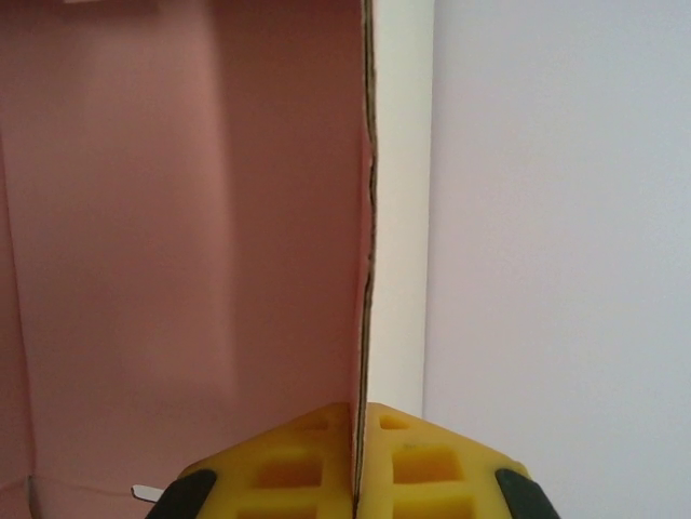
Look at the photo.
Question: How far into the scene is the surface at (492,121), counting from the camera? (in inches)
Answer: Roughly 20.4 in.

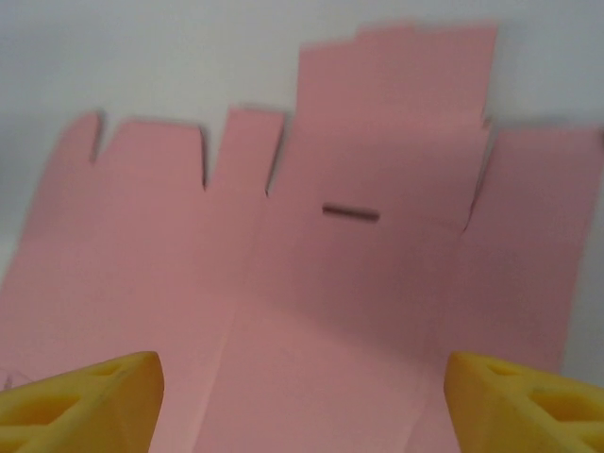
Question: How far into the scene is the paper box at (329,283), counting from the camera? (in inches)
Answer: Roughly 6.8 in.

